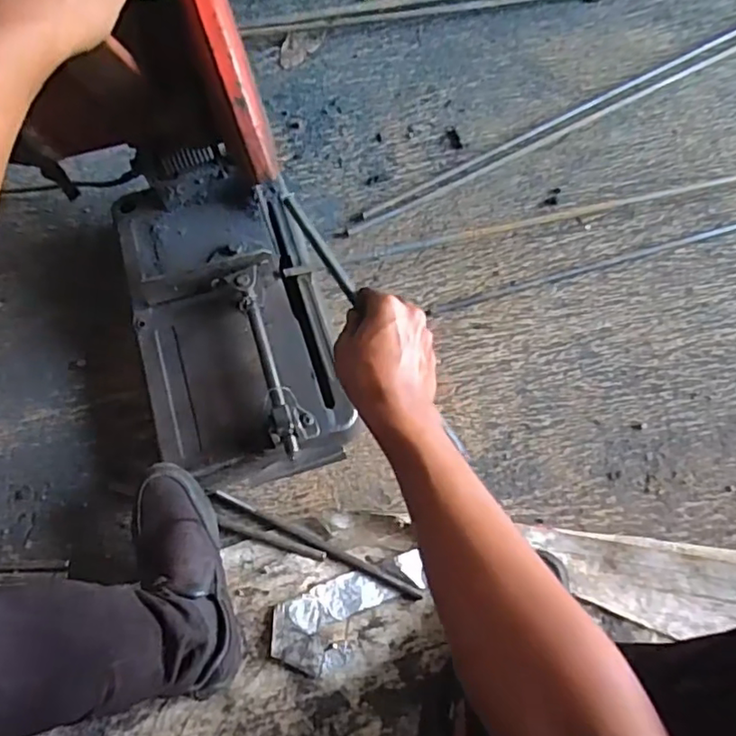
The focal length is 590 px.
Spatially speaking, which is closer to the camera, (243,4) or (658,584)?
(658,584)

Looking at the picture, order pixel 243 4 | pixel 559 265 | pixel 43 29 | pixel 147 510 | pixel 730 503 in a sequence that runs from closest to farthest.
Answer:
pixel 43 29
pixel 147 510
pixel 730 503
pixel 559 265
pixel 243 4

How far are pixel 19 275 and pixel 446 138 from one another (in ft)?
2.300

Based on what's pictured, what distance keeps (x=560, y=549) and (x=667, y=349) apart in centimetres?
33.2

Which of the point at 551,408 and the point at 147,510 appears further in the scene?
the point at 551,408

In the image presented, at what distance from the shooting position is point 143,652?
546 millimetres

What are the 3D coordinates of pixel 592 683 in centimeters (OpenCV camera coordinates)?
(11.4, 16.1, 30.0)

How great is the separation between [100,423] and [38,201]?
39.7 centimetres

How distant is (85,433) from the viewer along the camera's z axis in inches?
31.60

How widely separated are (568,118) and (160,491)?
856 millimetres

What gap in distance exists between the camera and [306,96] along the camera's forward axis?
3.310ft

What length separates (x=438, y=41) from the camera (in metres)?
1.047

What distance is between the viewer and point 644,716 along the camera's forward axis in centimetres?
29.4

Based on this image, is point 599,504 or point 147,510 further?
point 599,504

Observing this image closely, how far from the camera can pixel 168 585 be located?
637 mm

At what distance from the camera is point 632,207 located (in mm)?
925

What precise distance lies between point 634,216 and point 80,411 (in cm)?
87.0

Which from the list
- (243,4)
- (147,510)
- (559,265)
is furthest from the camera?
(243,4)

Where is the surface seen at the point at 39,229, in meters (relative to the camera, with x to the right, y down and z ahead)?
(-0.505, -0.213, 0.904)

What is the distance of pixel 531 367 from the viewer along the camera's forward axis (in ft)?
2.746

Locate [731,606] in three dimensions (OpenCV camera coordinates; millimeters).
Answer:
(438, 288, 710)

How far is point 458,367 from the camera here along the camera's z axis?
84.0 centimetres

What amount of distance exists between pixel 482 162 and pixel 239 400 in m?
0.549
